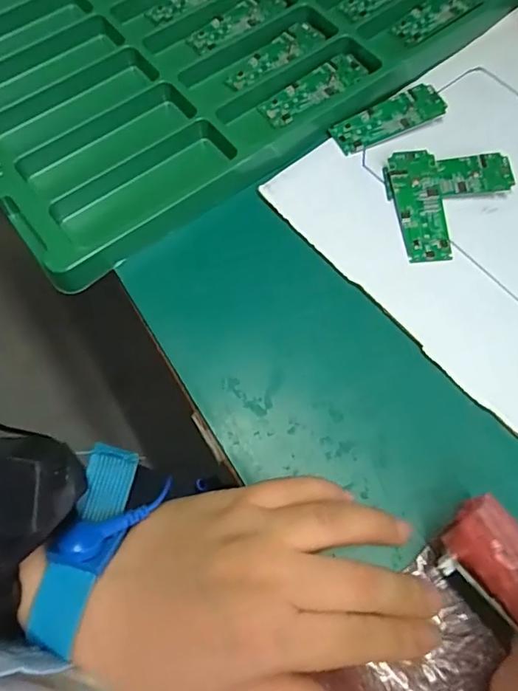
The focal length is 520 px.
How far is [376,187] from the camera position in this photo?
0.318 m

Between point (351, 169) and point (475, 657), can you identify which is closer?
point (475, 657)

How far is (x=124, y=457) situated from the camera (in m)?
0.222

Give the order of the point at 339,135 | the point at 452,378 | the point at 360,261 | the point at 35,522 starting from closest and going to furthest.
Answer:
the point at 35,522 → the point at 452,378 → the point at 360,261 → the point at 339,135

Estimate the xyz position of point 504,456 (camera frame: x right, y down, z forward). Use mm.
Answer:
(122, 55, 259)

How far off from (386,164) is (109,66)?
19.7 cm

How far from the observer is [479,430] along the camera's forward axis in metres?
0.265

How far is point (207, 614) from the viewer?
194mm

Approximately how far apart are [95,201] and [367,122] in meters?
0.177

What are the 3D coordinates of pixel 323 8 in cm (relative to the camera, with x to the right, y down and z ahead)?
(4.5, -23.5, 36.5)

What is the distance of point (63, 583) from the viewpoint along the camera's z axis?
0.201m

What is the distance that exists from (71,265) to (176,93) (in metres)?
0.146

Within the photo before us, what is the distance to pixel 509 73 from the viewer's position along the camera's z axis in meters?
0.352

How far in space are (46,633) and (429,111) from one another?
1.143 feet

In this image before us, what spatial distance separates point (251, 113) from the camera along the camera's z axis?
1.109ft

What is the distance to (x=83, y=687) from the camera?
20.8cm

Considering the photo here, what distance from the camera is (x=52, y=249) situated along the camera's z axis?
0.285 m

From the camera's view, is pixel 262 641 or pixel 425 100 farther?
pixel 425 100

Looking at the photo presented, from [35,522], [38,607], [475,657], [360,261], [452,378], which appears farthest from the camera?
[360,261]

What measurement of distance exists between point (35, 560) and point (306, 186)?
9.60 inches

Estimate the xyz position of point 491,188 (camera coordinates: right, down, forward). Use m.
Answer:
(0.137, -0.093, 0.308)

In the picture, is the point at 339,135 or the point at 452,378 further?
the point at 339,135

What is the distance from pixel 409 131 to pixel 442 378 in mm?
163
